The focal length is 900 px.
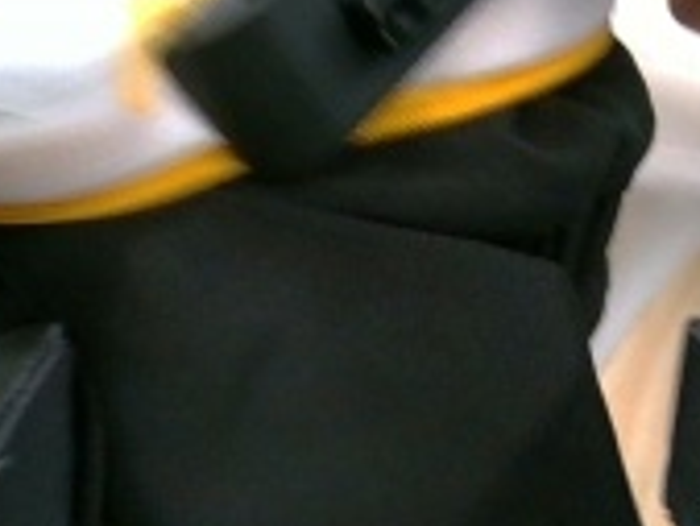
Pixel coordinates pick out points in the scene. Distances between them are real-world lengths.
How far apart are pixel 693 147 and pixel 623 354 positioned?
0.096 metres

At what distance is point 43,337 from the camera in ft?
0.297

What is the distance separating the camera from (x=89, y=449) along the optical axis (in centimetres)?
10.0

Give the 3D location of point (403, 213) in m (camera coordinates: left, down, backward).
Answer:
(-0.007, -0.006, -0.120)

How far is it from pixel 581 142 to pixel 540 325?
0.027m

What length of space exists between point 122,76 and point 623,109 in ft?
0.254

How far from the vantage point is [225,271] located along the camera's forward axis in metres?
0.112

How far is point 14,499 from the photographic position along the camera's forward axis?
76mm

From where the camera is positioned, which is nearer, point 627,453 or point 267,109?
point 267,109

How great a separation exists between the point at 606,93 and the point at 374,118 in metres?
0.047

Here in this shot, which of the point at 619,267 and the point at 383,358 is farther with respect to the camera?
the point at 619,267

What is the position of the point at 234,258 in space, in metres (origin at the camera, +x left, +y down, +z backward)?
(0.015, 0.000, -0.112)

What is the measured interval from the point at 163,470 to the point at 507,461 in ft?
0.160

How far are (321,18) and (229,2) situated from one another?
0.033 ft

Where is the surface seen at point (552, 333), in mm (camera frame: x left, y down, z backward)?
(-28, 10, -127)

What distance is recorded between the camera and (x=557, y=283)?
0.419 feet

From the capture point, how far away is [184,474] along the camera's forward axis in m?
0.110

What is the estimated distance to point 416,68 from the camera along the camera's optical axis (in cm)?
10.9

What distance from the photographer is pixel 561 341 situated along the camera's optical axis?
0.128 meters

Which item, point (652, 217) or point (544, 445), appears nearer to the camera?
point (544, 445)

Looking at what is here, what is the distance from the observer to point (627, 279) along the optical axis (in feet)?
0.735
